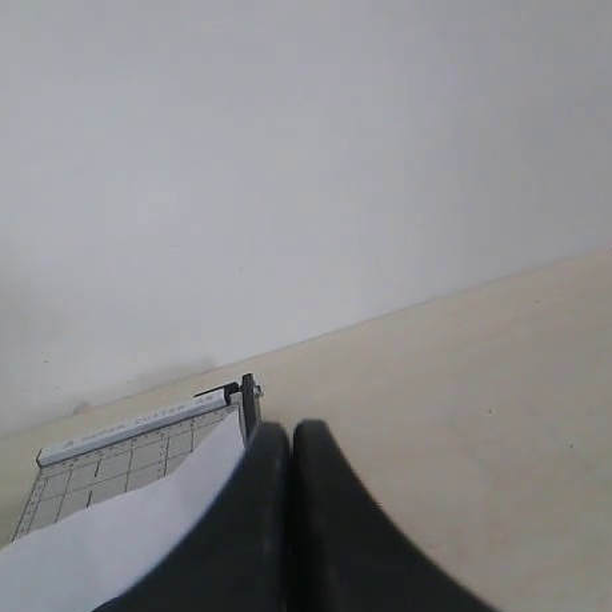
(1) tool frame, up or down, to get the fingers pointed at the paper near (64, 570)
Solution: Down
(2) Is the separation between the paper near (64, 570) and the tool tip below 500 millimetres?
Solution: Yes
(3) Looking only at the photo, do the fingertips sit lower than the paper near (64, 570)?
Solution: No
